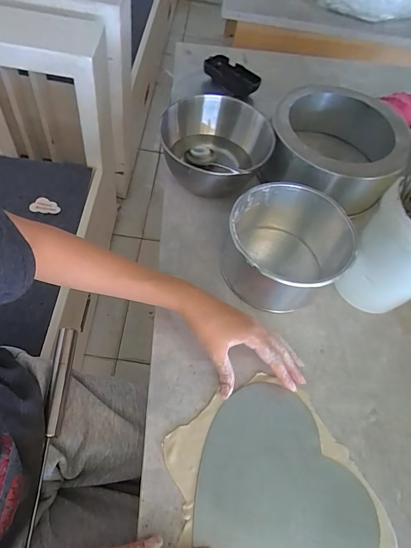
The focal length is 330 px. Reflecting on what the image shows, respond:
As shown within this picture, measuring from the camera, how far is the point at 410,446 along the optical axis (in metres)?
0.37

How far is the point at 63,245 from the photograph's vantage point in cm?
35.7

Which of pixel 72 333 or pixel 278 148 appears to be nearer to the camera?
pixel 72 333

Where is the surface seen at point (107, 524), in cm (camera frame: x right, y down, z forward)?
(-10.8, 27.6, 32.6)

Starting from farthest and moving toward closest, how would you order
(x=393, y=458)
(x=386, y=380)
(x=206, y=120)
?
(x=206, y=120)
(x=386, y=380)
(x=393, y=458)

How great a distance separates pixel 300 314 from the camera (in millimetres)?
442

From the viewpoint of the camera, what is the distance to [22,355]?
0.41 metres

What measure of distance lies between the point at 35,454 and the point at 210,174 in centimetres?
39.3

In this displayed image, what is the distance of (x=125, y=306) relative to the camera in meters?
0.92

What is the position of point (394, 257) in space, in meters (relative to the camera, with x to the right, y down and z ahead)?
(0.195, -0.013, 0.380)

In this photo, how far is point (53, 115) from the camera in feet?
3.29

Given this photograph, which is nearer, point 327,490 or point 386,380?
point 327,490

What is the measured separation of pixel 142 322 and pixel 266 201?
1.814 ft

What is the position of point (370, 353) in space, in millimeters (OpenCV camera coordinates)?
(200, 102, 430)

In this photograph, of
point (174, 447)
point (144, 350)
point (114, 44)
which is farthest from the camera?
point (144, 350)

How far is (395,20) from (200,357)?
99.9cm

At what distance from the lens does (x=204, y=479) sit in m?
0.32

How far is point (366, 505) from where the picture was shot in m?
0.33

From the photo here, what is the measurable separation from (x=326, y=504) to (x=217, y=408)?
0.455 ft

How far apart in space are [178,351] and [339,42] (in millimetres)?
941

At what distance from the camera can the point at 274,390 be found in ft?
1.25

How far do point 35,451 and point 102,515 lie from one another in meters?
0.11
